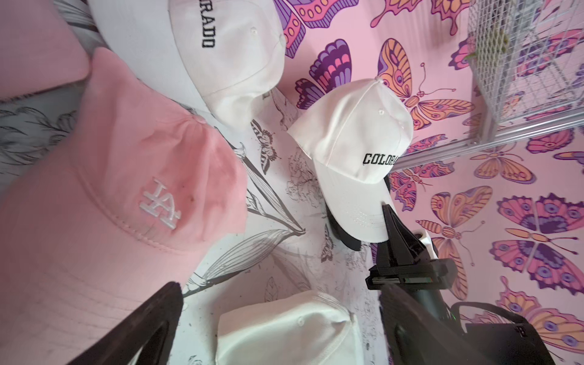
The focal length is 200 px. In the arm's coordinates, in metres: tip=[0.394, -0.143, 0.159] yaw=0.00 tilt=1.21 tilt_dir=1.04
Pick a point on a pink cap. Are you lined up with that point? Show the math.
Pink cap: at (114, 217)
Going straight down, the gripper lands at: (142, 292)
Gap right in the image: about -0.049 m
Gap up in the image: about 0.042 m
Image right, in the arm's axes = (cos(yaw), sin(yaw)) = (cos(0.00), sin(0.00)) = (1.000, 0.000)
Image up, in the arm's axes = (-sin(yaw), cos(yaw)) = (0.000, 1.000)
Move = gap right * image right + gap up * image up = -0.049 * (1.000, 0.000) + 0.042 * (0.000, 1.000) = (-0.049, 0.042) m
Goal = tip + move = (0.394, -0.143) + (-0.049, 0.042) = (0.345, -0.101) m
Distance to move = sqrt((-0.049)^2 + 0.042^2) = 0.065 m
Lined up (within 0.02 m)? 0.065 >= 0.02, so no
